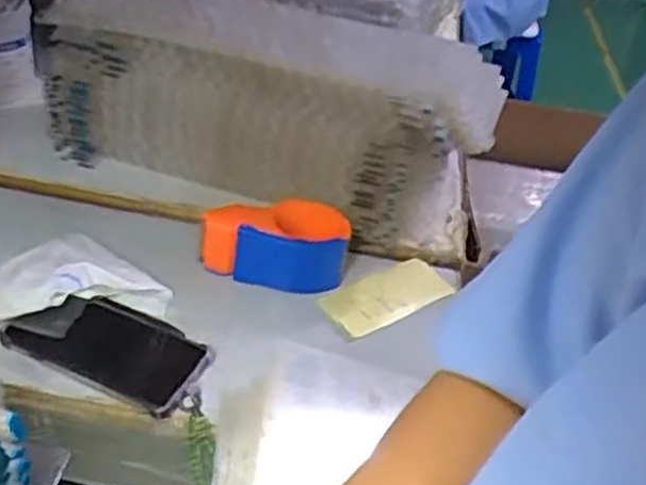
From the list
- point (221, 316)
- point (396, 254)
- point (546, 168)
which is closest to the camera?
point (221, 316)

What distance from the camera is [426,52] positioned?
2.602 feet

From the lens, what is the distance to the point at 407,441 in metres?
0.37

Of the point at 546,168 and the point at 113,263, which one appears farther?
the point at 546,168

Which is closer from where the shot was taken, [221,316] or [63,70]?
[221,316]

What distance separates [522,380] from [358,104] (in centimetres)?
46.2

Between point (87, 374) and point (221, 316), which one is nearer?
point (87, 374)

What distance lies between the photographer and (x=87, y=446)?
0.60 metres

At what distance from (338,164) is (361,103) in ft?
0.24

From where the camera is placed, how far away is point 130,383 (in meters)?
0.66

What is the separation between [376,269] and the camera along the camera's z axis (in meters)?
0.80

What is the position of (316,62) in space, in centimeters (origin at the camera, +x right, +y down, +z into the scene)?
(-0.7, -17.6, 75.6)

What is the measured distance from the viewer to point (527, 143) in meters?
1.65

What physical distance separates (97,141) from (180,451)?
404 millimetres

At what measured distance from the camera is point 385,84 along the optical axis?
73.1 centimetres

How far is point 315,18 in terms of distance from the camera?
84.9 centimetres

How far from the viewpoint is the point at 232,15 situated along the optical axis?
78.3cm

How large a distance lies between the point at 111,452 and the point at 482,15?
1.89 meters

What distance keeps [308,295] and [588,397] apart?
0.52 m

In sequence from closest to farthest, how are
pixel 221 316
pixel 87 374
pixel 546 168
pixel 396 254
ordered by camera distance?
pixel 87 374
pixel 221 316
pixel 396 254
pixel 546 168

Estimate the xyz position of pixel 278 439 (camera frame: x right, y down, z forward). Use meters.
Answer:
(-0.026, 0.113, 0.450)

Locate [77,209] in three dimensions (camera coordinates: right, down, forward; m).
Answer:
(-0.260, -0.035, 0.814)

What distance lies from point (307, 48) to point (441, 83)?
139 mm
